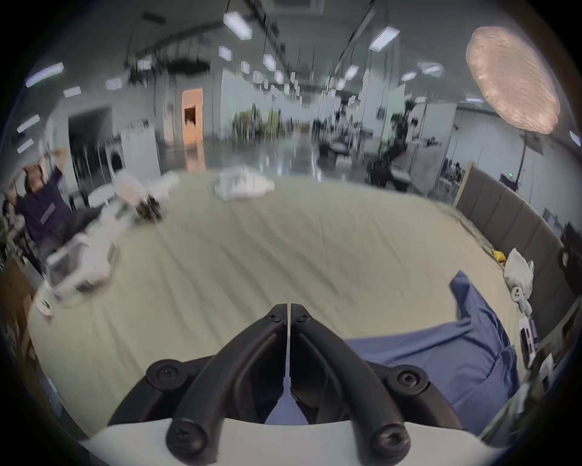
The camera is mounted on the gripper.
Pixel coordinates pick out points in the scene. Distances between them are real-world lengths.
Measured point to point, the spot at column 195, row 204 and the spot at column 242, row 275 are 0.347 meters apart.
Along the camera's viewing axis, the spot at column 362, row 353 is 0.206 meters out.
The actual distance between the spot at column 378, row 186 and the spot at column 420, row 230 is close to 2.102 meters.
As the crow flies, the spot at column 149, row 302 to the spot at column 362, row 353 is 0.370 meters.
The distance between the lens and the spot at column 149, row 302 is 0.224 meters.
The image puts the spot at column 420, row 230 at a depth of 0.524 meters.
